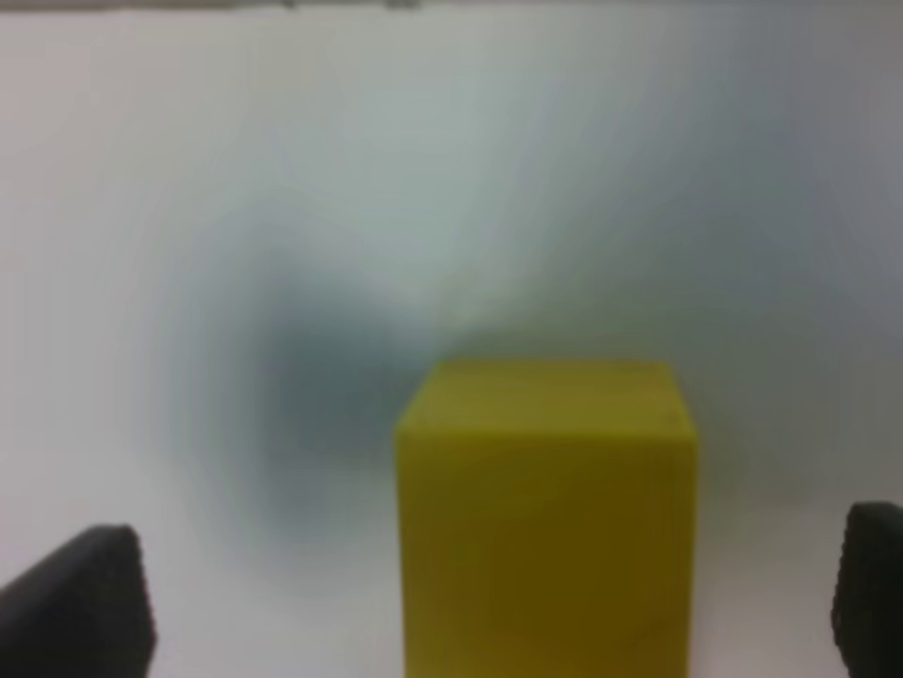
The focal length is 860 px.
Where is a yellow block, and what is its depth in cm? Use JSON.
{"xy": [546, 473], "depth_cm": 10.9}
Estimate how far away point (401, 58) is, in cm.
13.5
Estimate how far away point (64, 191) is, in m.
0.15
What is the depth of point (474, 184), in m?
0.14
